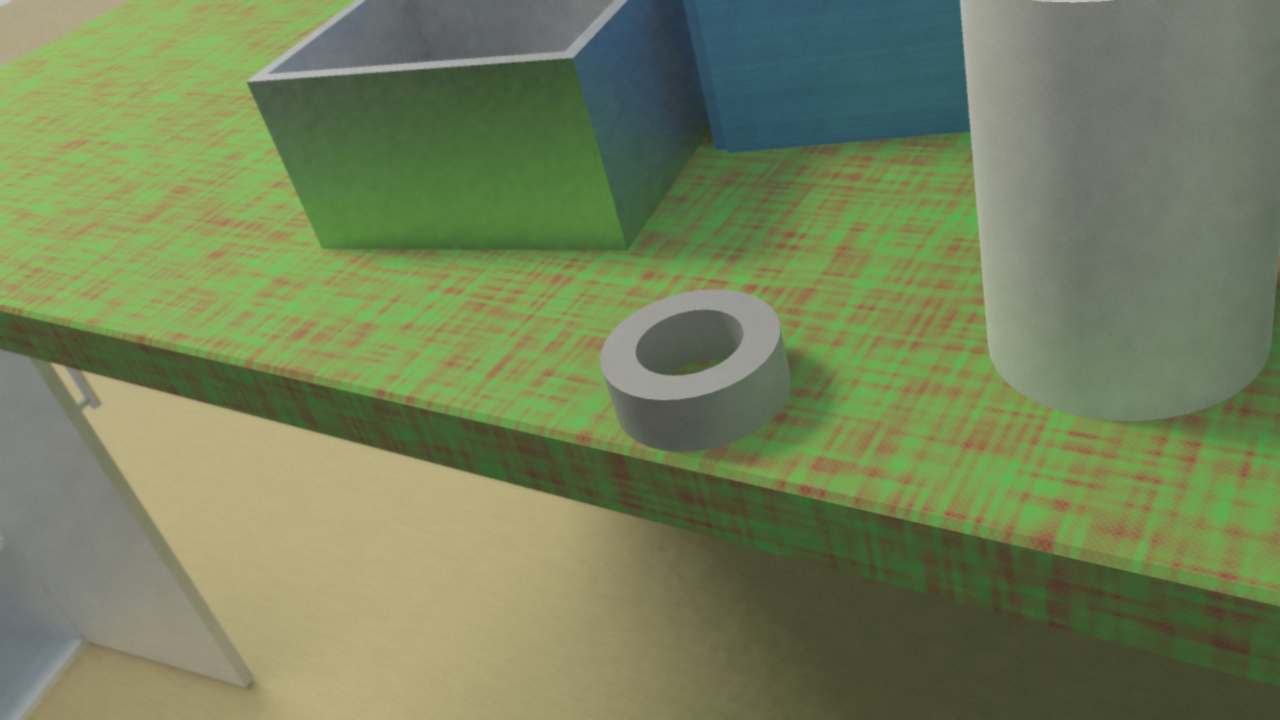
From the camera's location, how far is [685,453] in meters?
0.33

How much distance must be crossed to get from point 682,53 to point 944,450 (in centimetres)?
22.5

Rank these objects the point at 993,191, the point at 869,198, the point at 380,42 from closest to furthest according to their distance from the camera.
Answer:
the point at 993,191
the point at 869,198
the point at 380,42

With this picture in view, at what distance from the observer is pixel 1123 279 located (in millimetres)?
279

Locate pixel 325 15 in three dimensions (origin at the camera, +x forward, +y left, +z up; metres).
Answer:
(0.774, 0.205, 0.225)

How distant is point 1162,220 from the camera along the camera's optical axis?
0.27 metres

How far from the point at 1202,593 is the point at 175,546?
1.46 m

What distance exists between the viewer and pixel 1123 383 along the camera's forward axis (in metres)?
0.30

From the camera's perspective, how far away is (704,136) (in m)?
0.49

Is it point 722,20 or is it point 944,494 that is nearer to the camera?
point 944,494

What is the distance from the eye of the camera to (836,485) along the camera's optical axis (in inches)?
12.18

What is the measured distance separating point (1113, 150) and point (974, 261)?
117 millimetres

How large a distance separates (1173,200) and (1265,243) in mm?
35

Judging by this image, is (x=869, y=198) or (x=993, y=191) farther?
(x=869, y=198)

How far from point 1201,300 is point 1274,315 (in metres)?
0.06

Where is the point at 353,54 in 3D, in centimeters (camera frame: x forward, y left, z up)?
(49.9, 12.0, 12.8)

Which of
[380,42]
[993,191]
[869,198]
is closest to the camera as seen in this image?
[993,191]

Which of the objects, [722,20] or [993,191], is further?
[722,20]

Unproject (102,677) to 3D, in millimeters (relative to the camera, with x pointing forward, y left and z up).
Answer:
(1351, 612, -362)

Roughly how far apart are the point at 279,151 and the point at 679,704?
0.80m

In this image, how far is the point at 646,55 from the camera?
441 millimetres

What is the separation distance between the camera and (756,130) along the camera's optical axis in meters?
0.47

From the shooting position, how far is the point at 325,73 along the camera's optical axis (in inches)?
17.24
